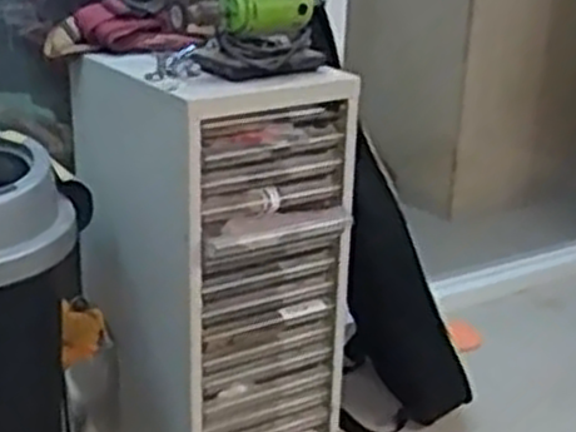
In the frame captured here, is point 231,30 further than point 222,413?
No

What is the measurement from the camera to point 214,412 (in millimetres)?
1495

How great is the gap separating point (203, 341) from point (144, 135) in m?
0.308

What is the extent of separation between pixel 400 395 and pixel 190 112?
33.42 inches

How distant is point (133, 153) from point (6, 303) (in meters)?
0.319

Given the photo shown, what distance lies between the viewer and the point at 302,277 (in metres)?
1.451

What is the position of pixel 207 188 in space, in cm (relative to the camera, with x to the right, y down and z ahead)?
(-11.1, -3.8, 130.6)

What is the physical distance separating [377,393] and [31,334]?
2.475 ft

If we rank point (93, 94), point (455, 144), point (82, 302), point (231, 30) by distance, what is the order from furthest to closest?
1. point (455, 144)
2. point (82, 302)
3. point (93, 94)
4. point (231, 30)

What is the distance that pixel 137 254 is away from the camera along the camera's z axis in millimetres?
1436

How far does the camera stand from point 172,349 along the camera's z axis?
4.635 feet

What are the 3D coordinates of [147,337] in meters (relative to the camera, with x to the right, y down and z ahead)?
(-0.221, 0.190, 1.473)

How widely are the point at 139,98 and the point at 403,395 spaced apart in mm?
833

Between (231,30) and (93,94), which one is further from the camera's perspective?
(93,94)

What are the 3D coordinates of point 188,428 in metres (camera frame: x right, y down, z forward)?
(-0.151, 0.323, 1.425)

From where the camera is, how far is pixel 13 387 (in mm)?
1458

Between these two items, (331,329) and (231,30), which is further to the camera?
(331,329)

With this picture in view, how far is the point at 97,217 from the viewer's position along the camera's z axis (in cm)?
150.7

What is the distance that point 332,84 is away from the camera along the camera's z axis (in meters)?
1.399

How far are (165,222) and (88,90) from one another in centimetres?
26.4

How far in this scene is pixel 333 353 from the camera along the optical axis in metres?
1.533

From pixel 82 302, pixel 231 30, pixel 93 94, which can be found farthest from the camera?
pixel 82 302

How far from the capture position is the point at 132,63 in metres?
1.402
